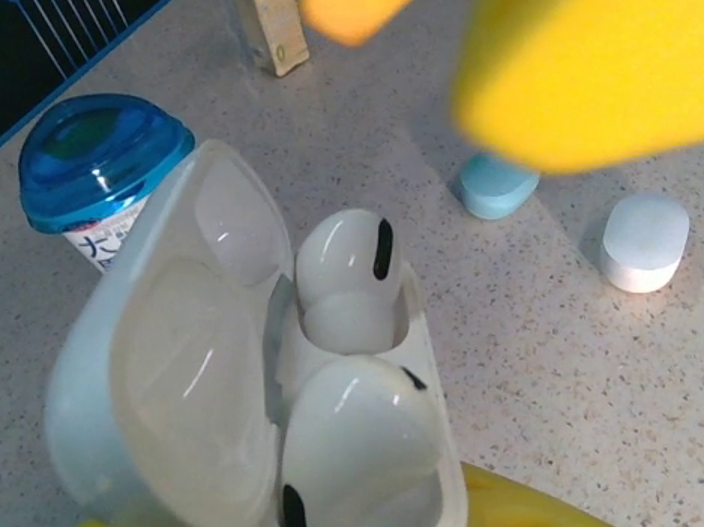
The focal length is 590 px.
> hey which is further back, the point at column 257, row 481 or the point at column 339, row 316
point at column 339, row 316
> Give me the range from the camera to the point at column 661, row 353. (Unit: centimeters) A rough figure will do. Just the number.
30
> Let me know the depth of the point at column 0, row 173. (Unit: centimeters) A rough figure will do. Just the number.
52
